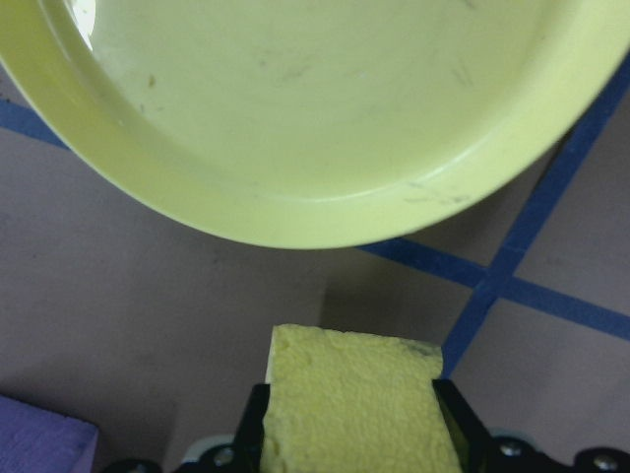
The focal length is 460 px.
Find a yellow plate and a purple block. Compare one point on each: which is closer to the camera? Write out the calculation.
Yellow plate: pixel (287, 123), depth ≈ 14.9 cm
Purple block: pixel (40, 440), depth ≈ 20.2 cm
Compare the depths: 14.9 < 20.2
Answer: yellow plate
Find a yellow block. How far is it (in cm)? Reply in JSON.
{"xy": [352, 403], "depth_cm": 12.6}
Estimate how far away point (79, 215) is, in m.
0.17
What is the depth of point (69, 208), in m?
0.17
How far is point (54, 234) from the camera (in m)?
0.18
